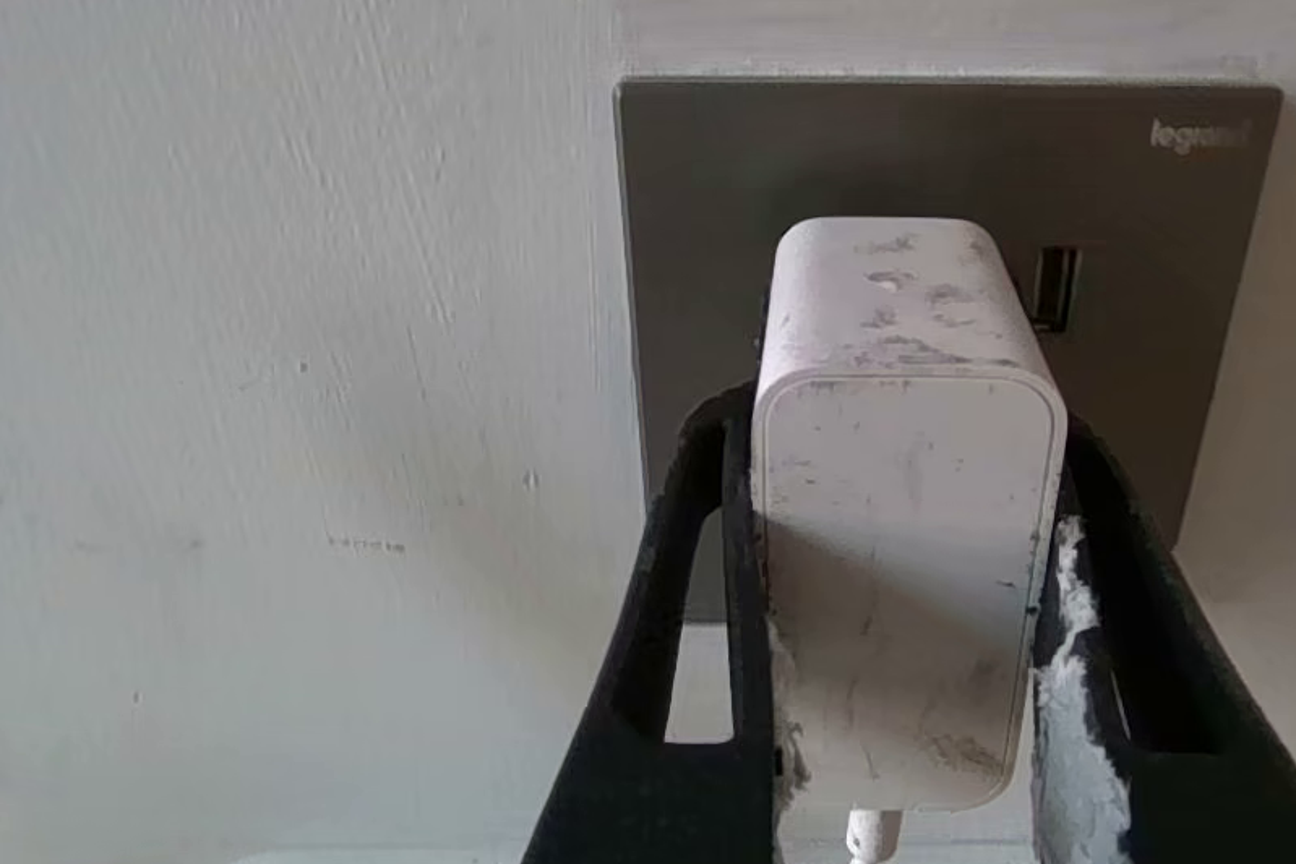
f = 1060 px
The vertical direction in the picture that takes the dark grey wall socket to the white adapter is down.
For the dark grey wall socket to be centred across the width of the image, it must move to the left.
